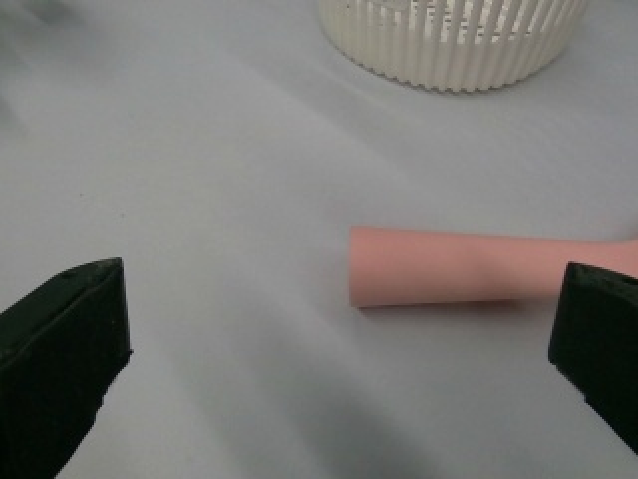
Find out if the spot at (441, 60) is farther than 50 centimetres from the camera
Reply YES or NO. NO
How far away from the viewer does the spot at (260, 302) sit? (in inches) 6.9 inches
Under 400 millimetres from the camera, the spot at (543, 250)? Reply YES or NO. YES
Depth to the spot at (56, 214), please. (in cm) 20.9 centimetres
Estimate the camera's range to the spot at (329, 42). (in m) 0.269 metres
